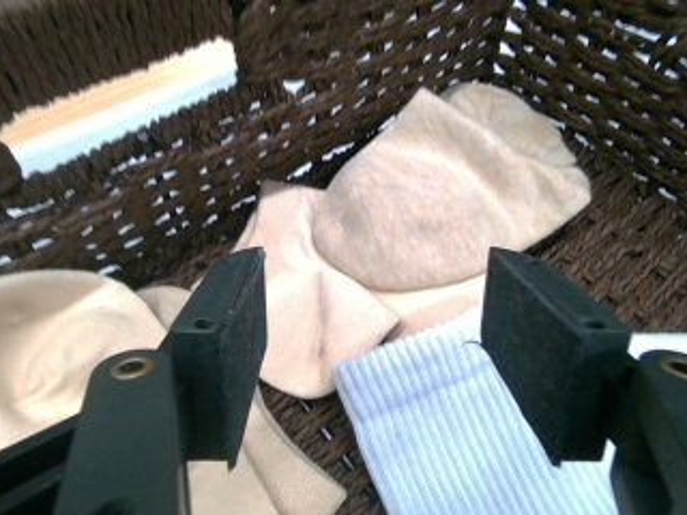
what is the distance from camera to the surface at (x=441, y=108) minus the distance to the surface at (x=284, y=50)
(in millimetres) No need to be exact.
41mm.
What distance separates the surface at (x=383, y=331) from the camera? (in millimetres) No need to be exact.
164mm.
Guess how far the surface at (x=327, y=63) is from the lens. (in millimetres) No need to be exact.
177mm.
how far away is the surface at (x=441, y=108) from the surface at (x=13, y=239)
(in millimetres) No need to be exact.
169mm.
